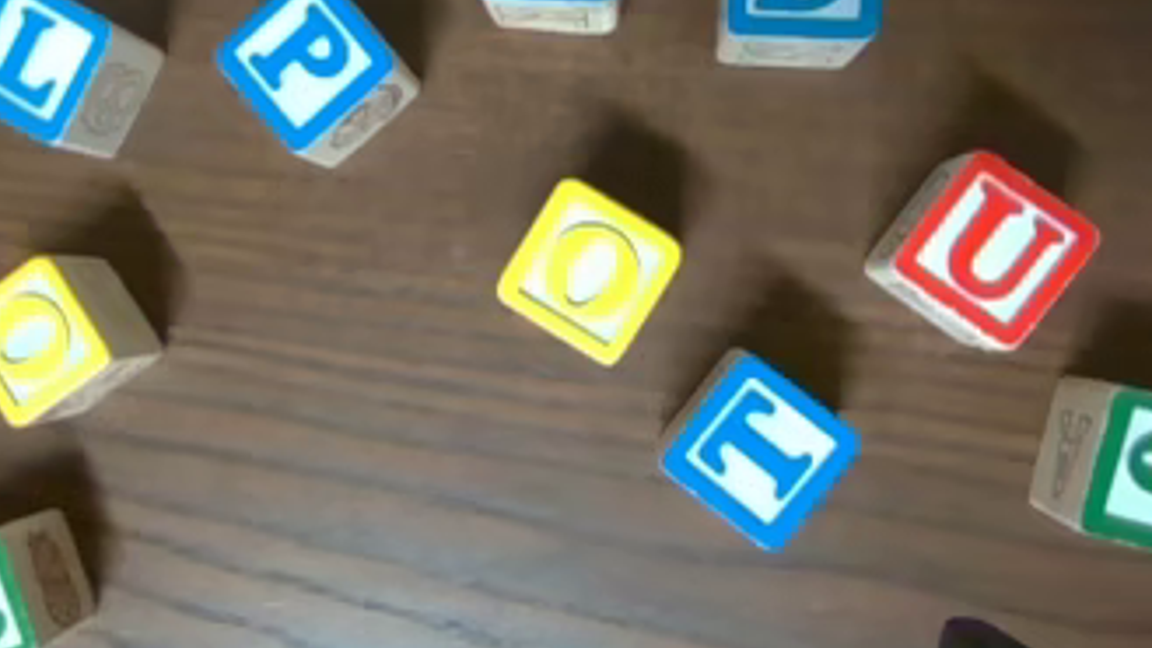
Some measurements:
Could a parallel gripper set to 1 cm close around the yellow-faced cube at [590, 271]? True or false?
false

